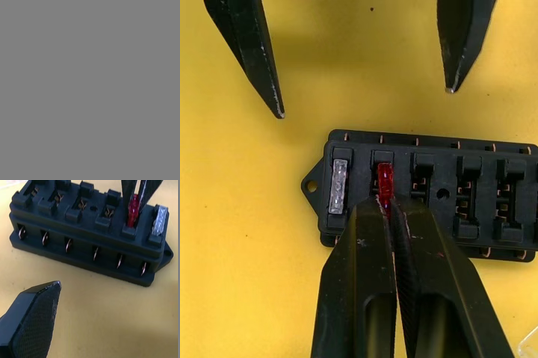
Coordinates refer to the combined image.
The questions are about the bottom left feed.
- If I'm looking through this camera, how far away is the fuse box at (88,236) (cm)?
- 10.2 cm.
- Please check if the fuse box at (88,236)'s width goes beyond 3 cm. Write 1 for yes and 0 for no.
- 1
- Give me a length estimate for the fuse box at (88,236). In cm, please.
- 9.8 cm.
